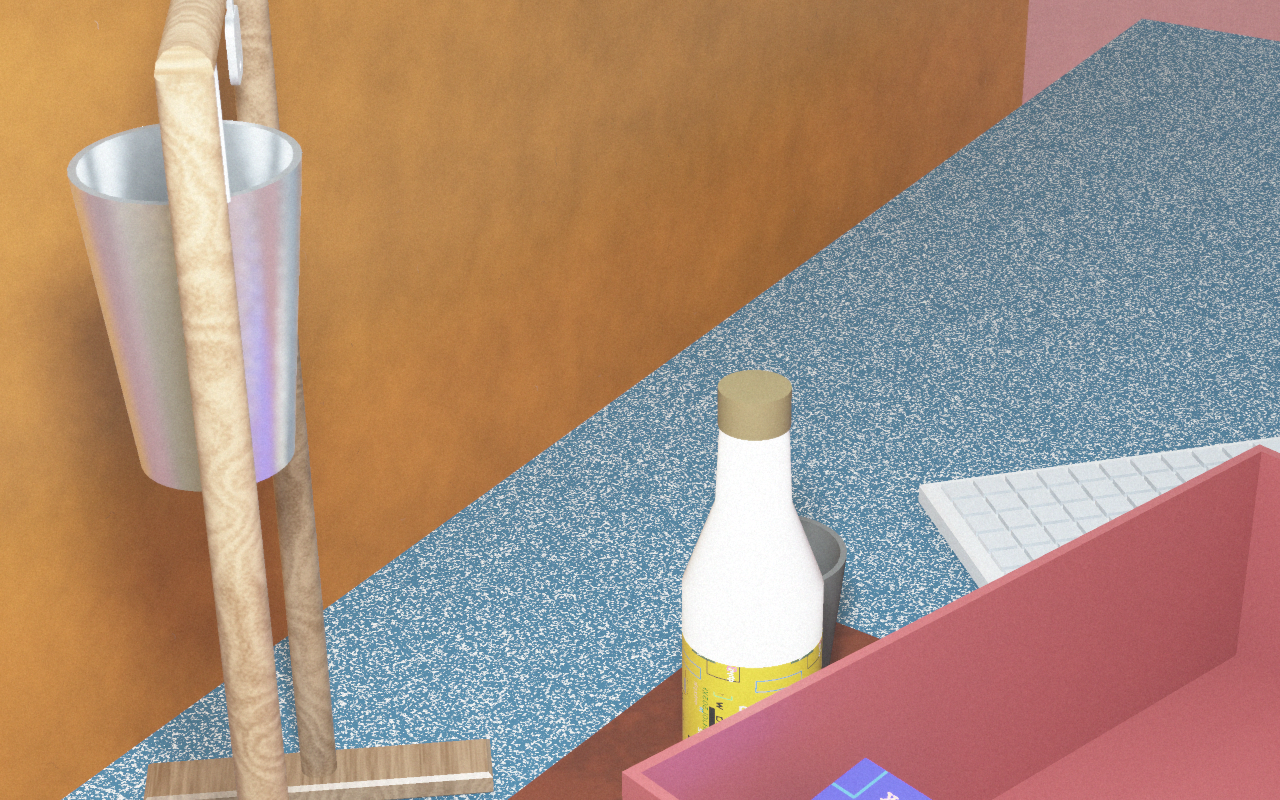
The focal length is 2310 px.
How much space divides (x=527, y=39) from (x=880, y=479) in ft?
1.201

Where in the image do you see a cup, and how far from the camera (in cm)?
[152,290], 76.6 cm

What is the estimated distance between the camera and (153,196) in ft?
2.684

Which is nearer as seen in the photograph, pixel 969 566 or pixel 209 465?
pixel 209 465

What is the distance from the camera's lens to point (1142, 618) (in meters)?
1.092

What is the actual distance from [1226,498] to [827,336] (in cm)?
43.9

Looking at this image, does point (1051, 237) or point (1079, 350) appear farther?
point (1051, 237)

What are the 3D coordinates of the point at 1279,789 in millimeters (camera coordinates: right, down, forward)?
(295, 180, 1066)

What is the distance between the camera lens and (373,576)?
1.248m

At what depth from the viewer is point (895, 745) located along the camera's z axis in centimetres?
99.6

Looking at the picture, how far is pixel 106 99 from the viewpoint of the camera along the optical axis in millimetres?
1155

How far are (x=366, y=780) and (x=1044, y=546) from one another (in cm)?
39.3

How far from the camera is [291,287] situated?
2.605 feet

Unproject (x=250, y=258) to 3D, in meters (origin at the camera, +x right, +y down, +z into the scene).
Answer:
(-0.130, -0.047, 0.768)

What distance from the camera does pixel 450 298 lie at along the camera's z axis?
145.5 cm

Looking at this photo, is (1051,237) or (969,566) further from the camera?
(1051,237)

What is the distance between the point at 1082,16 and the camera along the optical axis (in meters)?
4.530

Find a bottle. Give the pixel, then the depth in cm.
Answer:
[749, 565], 94.8 cm

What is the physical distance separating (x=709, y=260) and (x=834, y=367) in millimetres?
292
